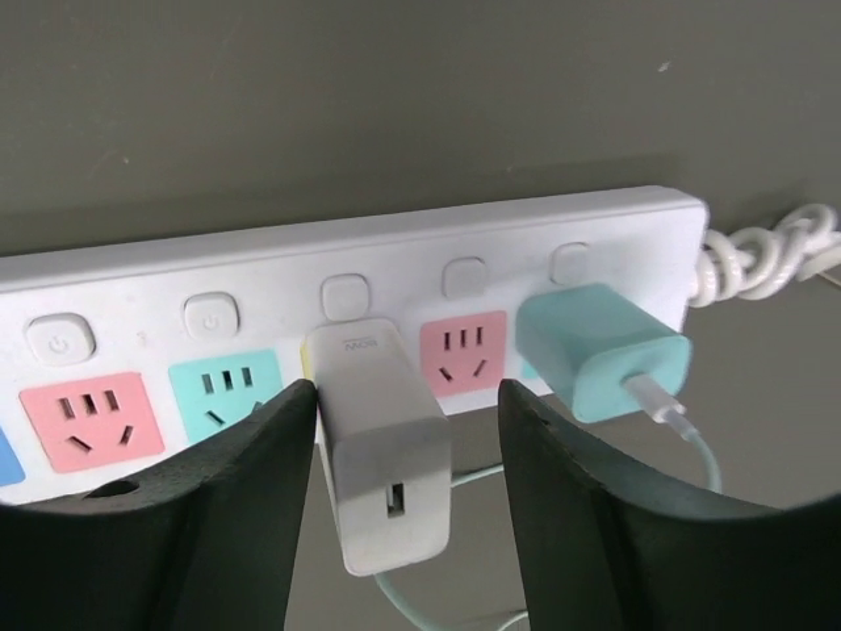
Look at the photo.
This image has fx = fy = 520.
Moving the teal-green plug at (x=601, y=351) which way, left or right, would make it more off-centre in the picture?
right
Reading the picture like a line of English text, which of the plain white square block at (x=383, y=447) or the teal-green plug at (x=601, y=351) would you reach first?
the plain white square block
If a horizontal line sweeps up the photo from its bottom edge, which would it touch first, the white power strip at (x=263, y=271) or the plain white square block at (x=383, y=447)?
the plain white square block
